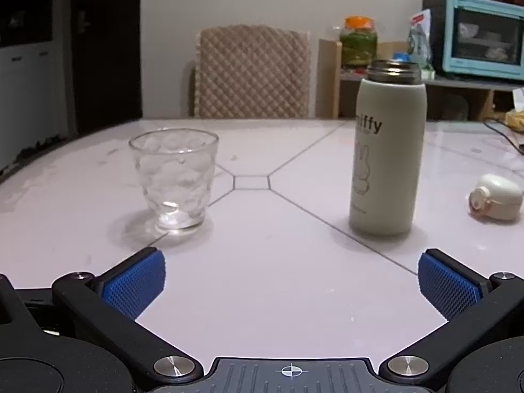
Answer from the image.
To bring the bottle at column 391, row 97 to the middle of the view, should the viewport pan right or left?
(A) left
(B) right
B
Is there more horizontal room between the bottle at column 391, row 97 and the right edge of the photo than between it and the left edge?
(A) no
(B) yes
A
